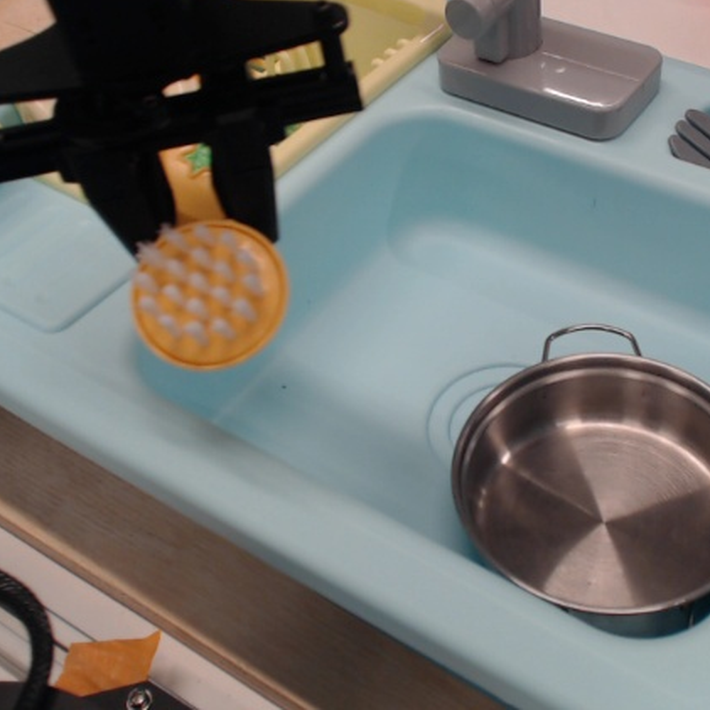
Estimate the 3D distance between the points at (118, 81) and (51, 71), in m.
0.02
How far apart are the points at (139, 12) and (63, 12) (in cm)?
1.6
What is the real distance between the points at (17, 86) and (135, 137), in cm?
3.0
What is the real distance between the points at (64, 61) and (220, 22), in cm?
3.9
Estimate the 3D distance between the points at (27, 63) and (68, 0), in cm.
3.3
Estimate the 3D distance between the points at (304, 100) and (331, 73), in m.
0.01
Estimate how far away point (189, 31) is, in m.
0.24
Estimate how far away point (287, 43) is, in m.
0.25
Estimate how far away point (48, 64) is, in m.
0.25
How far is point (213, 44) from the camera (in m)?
0.26
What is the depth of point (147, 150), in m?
0.27
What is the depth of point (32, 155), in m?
0.26
